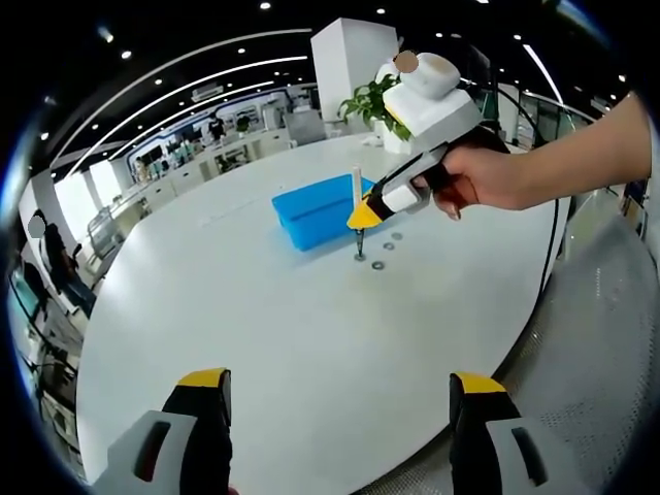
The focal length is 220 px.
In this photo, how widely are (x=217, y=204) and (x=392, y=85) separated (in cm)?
68.4

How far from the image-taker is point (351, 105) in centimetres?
60.3

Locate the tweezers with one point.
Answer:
[360,237]

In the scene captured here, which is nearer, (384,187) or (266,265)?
(384,187)

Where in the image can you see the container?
(315, 212)

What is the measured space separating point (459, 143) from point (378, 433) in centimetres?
25.6

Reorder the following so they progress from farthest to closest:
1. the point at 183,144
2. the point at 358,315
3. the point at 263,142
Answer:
the point at 183,144 → the point at 263,142 → the point at 358,315

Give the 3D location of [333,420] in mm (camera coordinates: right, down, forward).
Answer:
(-8, 130, 153)

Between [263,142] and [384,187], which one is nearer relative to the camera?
[384,187]

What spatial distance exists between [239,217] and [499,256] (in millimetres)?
522

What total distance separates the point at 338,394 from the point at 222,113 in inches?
218.86

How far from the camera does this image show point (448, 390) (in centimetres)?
15.6

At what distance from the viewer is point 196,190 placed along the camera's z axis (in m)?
0.774

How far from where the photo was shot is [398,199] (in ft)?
0.618

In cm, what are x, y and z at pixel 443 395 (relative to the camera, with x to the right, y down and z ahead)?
(8.9, 11.3, 15.3)

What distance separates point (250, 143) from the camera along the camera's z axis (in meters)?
2.228

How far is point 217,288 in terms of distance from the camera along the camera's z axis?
0.955 ft

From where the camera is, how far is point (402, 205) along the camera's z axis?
192 mm

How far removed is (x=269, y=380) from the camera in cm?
18.5
